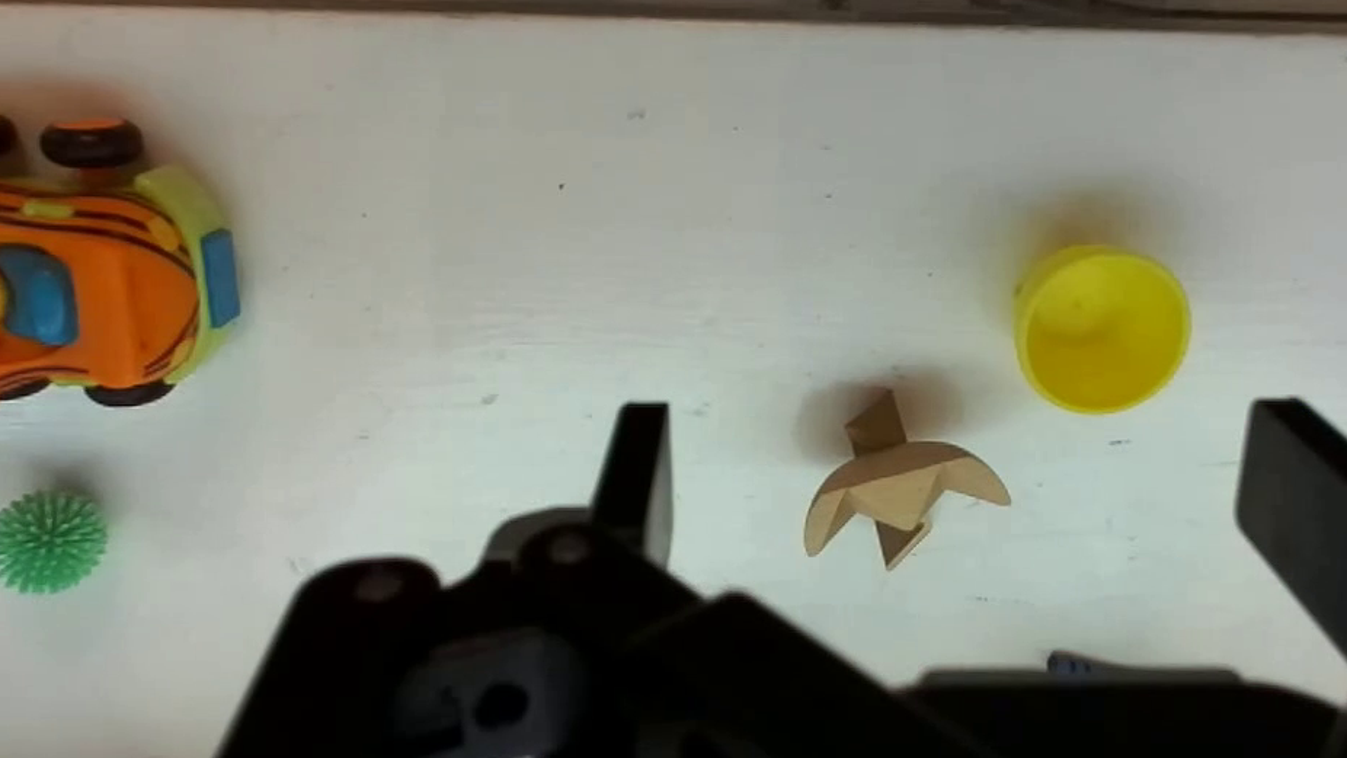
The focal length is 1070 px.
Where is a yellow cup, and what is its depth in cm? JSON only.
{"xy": [1100, 301], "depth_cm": 37.2}
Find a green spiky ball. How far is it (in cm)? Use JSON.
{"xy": [47, 539], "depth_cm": 39.7}
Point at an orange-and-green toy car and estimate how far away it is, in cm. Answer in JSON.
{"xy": [15, 284], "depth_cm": 34.3}
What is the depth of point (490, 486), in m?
0.42
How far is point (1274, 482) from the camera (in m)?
0.15
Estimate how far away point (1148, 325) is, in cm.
36.7
